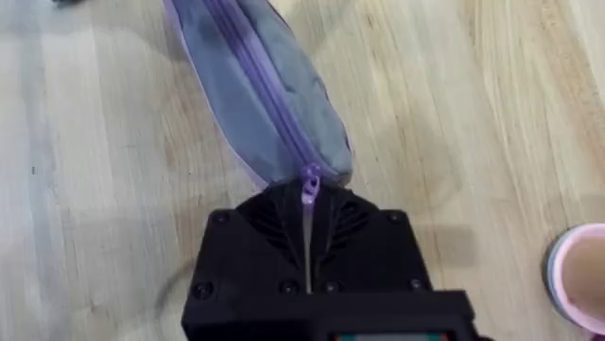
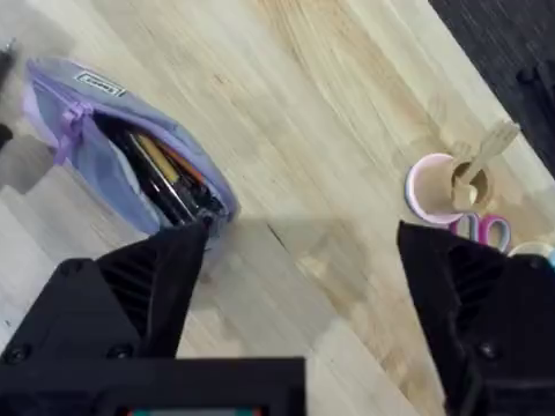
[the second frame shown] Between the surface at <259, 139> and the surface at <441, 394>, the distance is 352 mm.
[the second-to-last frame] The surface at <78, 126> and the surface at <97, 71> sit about 50 mm from each other.
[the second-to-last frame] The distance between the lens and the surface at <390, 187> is 282 mm.
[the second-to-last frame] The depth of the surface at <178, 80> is 296 mm.
